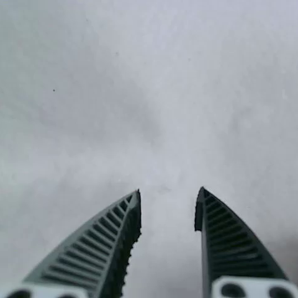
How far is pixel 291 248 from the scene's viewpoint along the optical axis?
0.165 meters

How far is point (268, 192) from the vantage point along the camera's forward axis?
0.157 meters

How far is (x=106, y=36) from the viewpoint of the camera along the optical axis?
0.449 feet

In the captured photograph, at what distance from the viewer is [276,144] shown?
0.501ft

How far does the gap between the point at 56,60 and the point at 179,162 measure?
8.0cm

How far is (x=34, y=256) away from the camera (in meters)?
0.153

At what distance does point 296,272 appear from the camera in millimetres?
167

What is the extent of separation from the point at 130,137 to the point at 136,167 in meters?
0.016

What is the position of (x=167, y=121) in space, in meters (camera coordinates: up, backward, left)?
(0.014, -0.146, -0.010)

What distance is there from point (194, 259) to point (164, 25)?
4.98 inches

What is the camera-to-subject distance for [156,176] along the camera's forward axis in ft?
0.493

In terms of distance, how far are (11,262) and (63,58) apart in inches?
4.35

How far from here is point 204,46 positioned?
0.141 meters

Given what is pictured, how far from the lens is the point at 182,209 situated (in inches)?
6.08

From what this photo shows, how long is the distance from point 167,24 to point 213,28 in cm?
2.3

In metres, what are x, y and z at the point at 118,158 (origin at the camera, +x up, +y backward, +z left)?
(-0.005, -0.147, 0.016)

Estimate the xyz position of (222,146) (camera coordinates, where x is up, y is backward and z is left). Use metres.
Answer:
(0.001, -0.150, -0.040)
